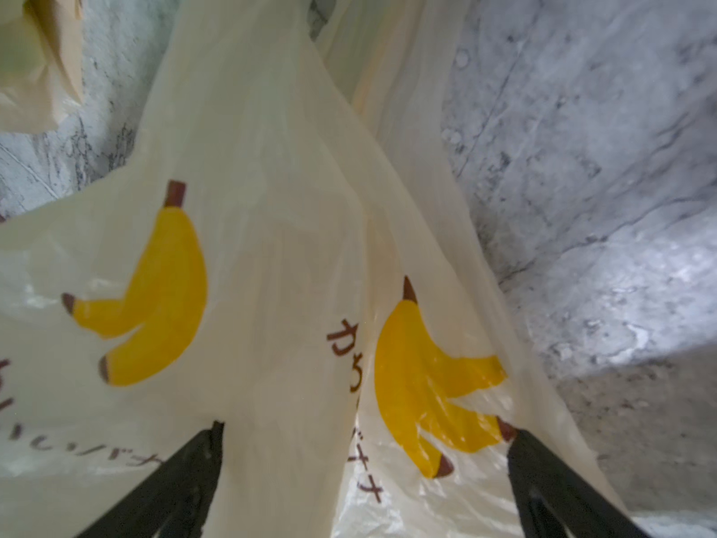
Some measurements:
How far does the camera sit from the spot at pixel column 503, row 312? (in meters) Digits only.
0.114
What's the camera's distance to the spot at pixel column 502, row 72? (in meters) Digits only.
0.093
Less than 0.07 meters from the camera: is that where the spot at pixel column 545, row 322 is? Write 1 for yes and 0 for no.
0
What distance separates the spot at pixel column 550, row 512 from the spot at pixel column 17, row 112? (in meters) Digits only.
0.326
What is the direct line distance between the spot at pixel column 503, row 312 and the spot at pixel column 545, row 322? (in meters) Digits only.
0.016
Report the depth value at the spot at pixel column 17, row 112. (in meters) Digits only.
0.191
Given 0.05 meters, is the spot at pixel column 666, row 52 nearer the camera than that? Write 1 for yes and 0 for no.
0
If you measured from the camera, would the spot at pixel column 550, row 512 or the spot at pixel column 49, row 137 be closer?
spot at pixel column 550, row 512
